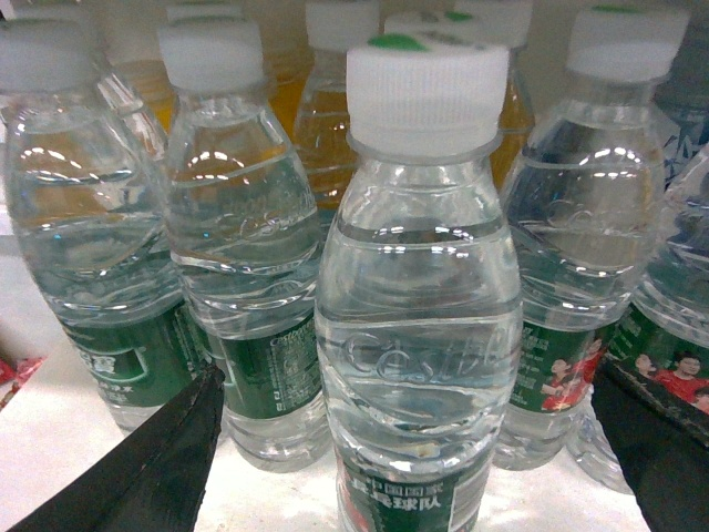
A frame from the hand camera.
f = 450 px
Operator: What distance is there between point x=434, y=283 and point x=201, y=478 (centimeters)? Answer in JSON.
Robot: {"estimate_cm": 6.3}
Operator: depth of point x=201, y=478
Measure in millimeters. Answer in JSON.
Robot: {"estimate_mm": 87}
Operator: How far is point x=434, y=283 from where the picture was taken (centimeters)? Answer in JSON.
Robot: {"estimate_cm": 10.0}
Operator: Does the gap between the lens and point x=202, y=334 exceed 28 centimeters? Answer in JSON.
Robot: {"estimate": false}
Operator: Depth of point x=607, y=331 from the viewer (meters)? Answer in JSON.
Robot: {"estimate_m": 0.184}
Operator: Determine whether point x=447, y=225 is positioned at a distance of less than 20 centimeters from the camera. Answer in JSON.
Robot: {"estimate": true}
